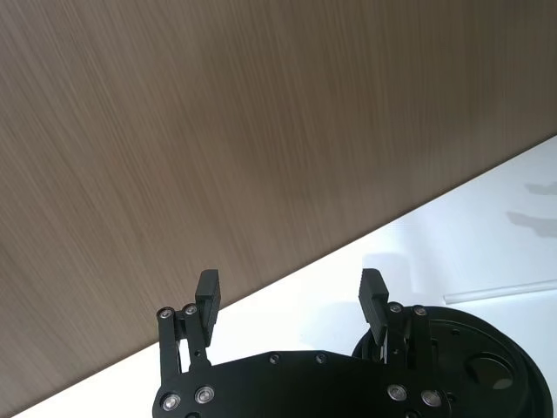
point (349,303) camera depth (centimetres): 37.0
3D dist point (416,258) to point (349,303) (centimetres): 10.5
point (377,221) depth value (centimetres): 48.4
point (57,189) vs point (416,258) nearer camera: point (57,189)
